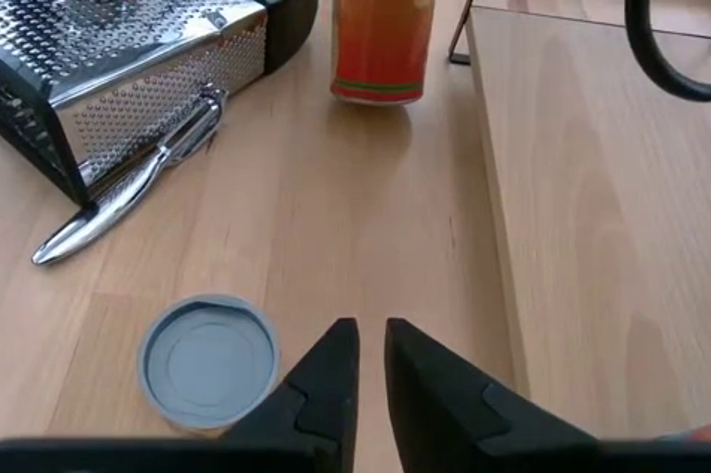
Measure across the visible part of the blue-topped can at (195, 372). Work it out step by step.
True size ≈ 6.2 cm
Edge pixels: (155, 404), (263, 318)
Apparent size = √((263 − 155)² + (404 − 318)²) = 138 px
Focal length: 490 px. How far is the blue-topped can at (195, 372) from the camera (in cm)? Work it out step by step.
Distance = focal length × true size / apparent size = 490 × 6.2 / 138 = 22.0 cm
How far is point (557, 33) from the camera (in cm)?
36.1
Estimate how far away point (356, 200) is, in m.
0.32
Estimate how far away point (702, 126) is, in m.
0.32
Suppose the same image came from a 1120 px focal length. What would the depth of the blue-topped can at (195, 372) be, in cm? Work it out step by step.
Distance = focal length × true size / apparent size = 1120 × 6.2 / 138 = 50.3 cm
